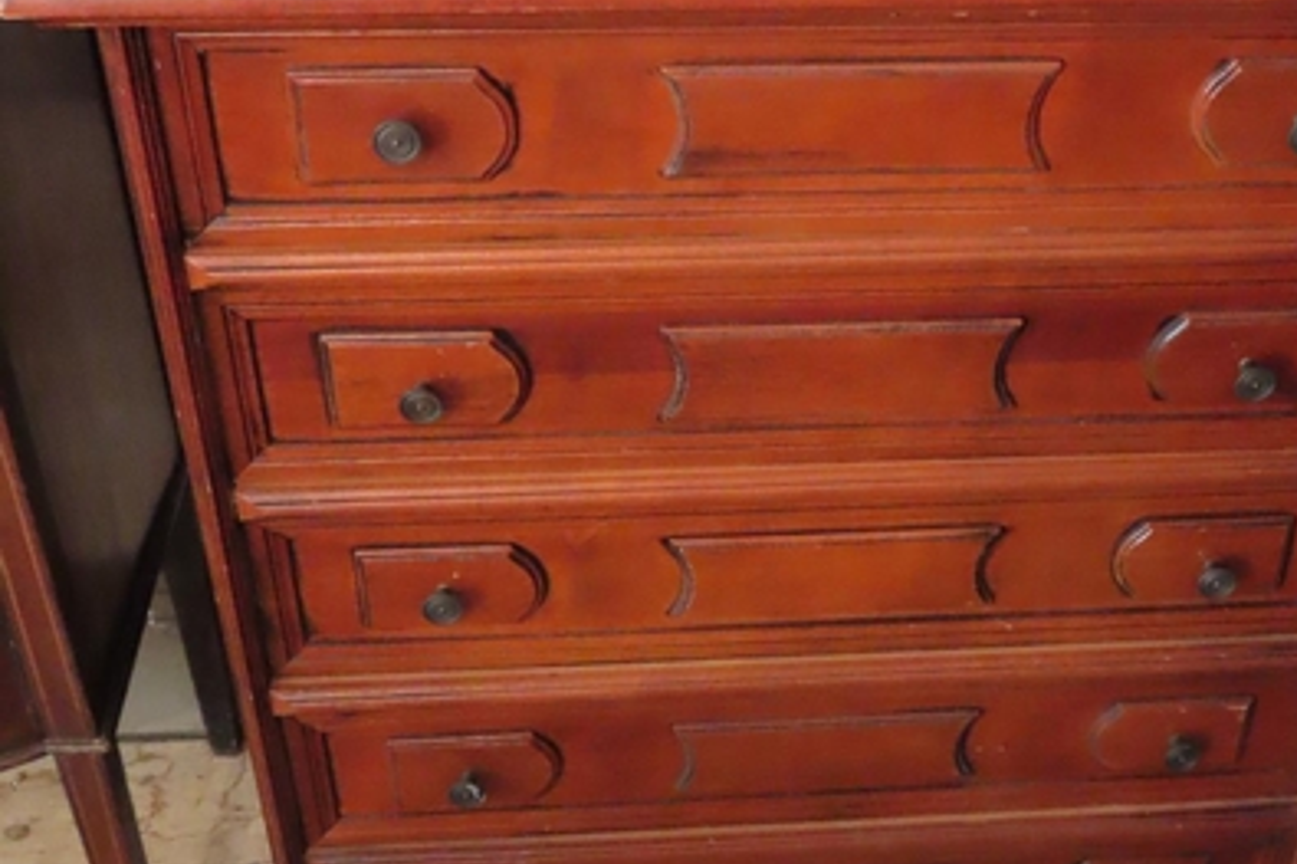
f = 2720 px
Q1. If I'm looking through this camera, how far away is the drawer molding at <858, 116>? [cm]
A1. 139.1 cm.

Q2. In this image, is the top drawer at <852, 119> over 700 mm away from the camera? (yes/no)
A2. Yes.

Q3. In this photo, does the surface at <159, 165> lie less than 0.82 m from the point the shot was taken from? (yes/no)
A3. No.

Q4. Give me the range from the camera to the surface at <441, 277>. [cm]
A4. 141.1 cm.

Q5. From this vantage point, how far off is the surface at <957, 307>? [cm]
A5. 146.6 cm.

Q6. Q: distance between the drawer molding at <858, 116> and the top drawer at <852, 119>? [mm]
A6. 4 mm.

